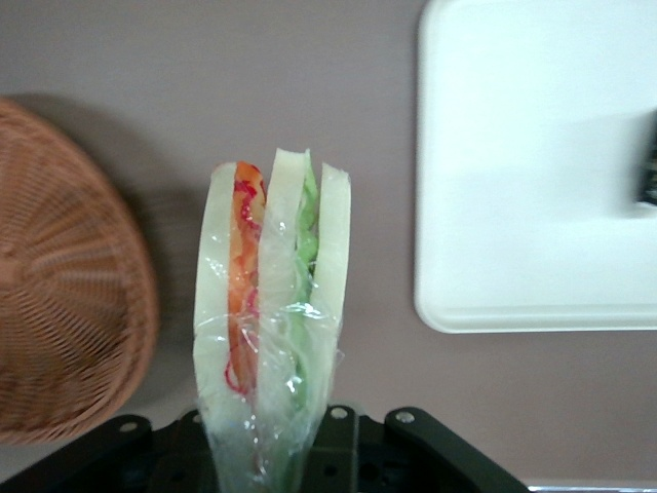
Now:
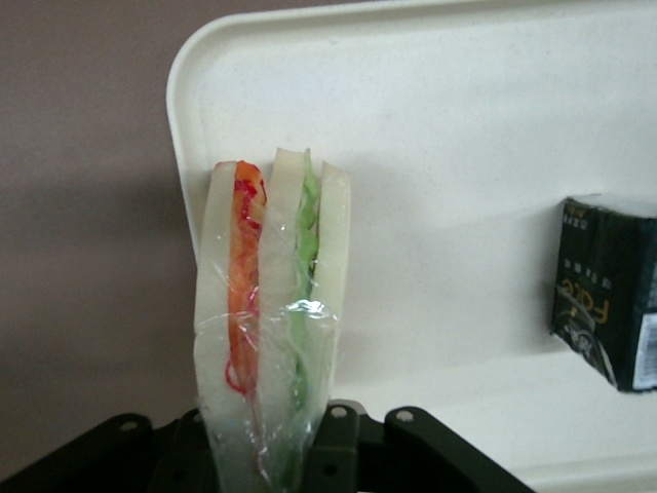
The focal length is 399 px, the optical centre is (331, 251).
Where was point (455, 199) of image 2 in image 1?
[585, 103]
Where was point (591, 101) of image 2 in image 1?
out of view
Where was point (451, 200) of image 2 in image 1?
[582, 103]
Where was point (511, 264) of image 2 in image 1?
[616, 151]
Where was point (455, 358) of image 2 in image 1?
[567, 216]
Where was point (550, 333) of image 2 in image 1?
[637, 202]
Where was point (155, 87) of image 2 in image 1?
[407, 17]
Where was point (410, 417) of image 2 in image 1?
on the gripper
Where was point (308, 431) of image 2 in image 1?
moved
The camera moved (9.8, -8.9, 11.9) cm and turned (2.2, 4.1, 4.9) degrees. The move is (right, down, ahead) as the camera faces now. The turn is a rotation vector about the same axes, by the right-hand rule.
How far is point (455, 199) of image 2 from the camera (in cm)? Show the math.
Same point in image 1: (585, 103)
Lens distortion: small
With the camera's turn undone = (585, 103) rotated by (-2.2, -4.1, -4.9) degrees = (531, 107)
Shift in y = 107 - 199 = -92 px
Pixels from centre = 107 - 251 = -144 px
Depth = (focal length × move down - pixels from centre × move ahead) / shift = (399 × (-8.9) - (-144) × 11.9) / (-92) = (-3551.1 - (-1713.6)) / (-92) = -1837.5 / (-92) = 20.0 cm
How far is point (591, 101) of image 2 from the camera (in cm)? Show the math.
Same point in image 1: out of view, so can't triangulate
Depth ≈ 18.2 cm
